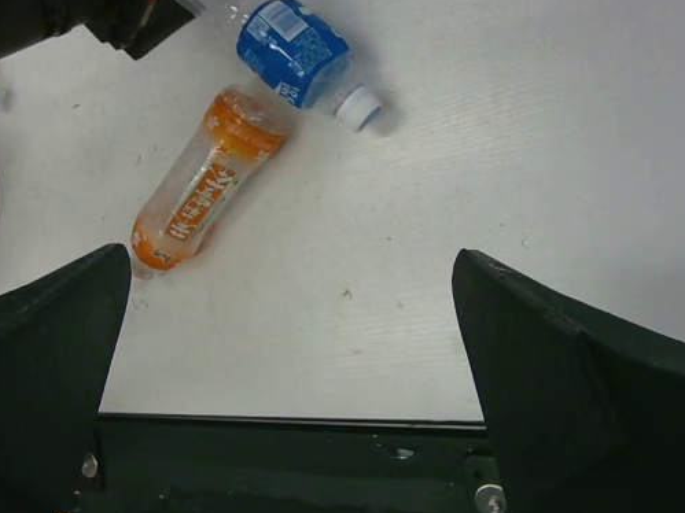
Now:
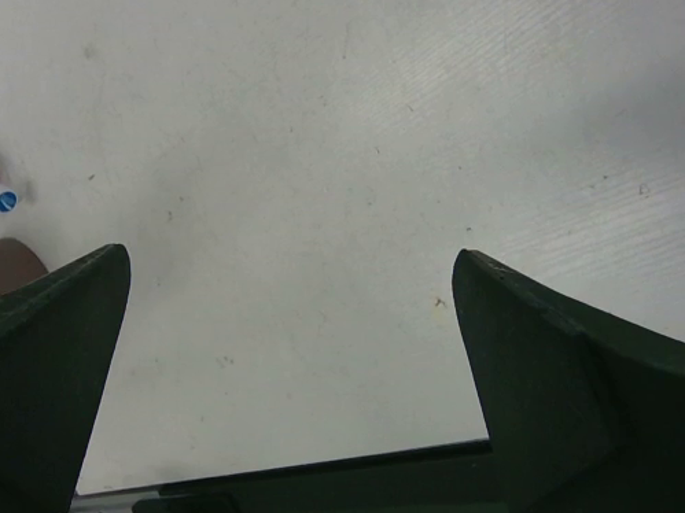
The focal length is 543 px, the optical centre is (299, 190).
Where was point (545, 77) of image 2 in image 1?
[482, 137]
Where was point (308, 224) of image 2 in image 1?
[260, 200]
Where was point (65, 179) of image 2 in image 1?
[49, 99]
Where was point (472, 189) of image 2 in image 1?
[402, 208]
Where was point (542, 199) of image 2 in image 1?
[452, 230]
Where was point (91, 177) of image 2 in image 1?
[76, 105]
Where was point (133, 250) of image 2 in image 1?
[94, 182]
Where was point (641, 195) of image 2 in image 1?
[522, 246]
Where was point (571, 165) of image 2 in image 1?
[480, 209]
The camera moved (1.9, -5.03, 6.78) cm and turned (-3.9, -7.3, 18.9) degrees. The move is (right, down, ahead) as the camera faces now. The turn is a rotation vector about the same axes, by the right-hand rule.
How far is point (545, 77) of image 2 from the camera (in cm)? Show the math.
Match in image 1: (482, 137)
Lens distortion: small
With the camera's turn undone = (482, 137) rotated by (3.9, 7.3, -18.9) degrees = (529, 24)
Parallax in y = 24 - 77 = -53 px
Pixels from centre = 24 - 190 = -166 px
Depth = (focal length * move down - pixels from centre * move ahead) / parallax = (543 * (-5.03) - (-166) * 6.78) / (-53) = (-2731.29 - (-1125.48)) / (-53) = -1605.81 / (-53) = 30.3 cm
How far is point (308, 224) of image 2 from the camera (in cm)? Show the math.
Match in image 1: (260, 200)
Lens distortion: small
With the camera's turn undone = (260, 200) rotated by (3.9, 7.3, -18.9) degrees = (327, 164)
Parallax in y = 164 - 224 = -60 px
Pixels from centre = 164 - 190 = -26 px
Depth = (focal length * move down - pixels from centre * move ahead) / parallax = (543 * (-5.03) - (-26) * 6.78) / (-60) = (-2731.29 - (-176.28)) / (-60) = -2555.01 / (-60) = 42.6 cm
